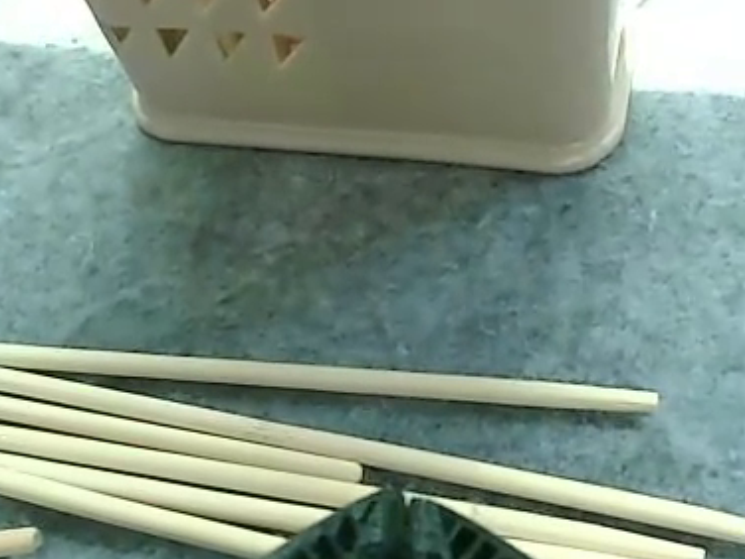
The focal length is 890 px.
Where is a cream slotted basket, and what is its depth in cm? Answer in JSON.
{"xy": [373, 12], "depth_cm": 21.0}
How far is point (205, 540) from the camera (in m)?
0.187
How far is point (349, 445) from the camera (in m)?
0.196
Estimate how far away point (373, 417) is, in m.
0.204
